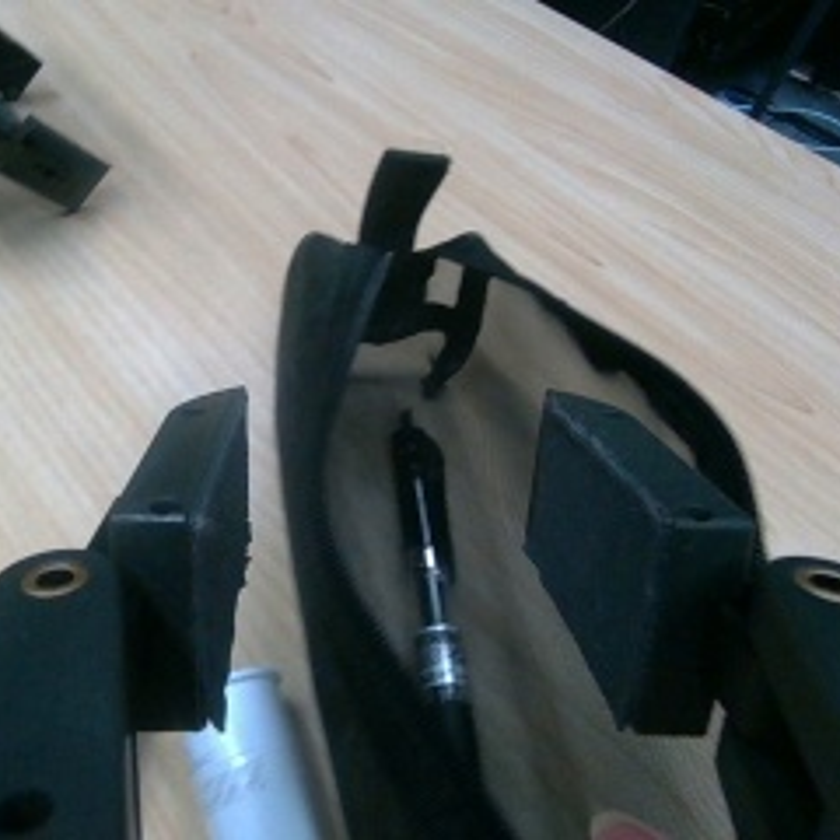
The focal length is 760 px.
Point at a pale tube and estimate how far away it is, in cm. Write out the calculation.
Pixel: (260, 764)
Edge pixels: (193, 785), (302, 746)
Size in the image = √((302 − 193)² + (785 − 746)²) = 116 px
Real size ≈ 2.4 cm
Distance from the camera = focal length × real size ÷ size in the image = 760 × 2.4 ÷ 116 = 15.7 cm
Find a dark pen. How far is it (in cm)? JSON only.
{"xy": [425, 561], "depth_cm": 20.8}
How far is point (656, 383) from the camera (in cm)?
17.1
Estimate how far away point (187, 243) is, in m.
0.30
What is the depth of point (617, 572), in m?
0.08
